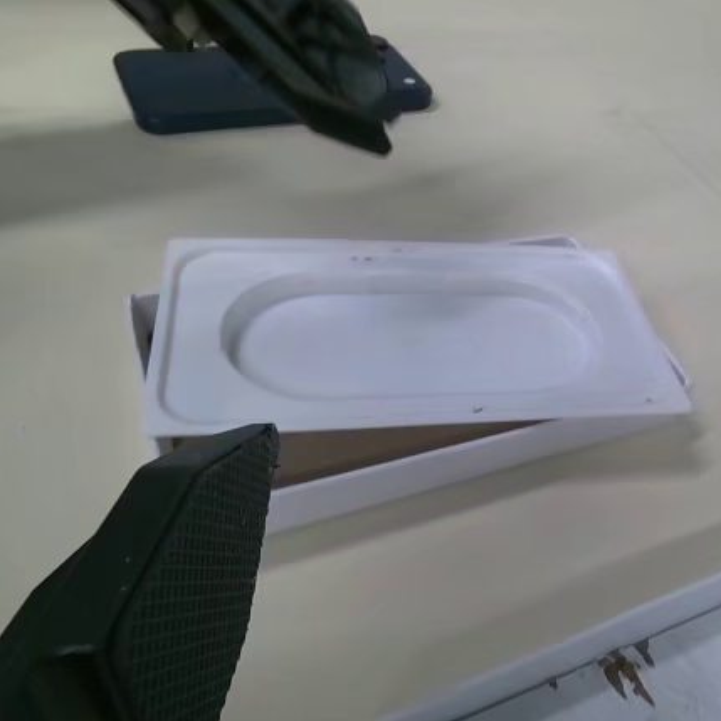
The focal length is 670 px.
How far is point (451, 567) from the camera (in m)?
0.20
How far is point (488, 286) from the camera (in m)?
0.27
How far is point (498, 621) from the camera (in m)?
0.19
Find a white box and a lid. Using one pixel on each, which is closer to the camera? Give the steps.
White box: at (305, 503), depth ≈ 19.3 cm
Lid: at (296, 335), depth ≈ 23.5 cm
Compare the depths: 19.3 < 23.5
Closer to the camera: white box
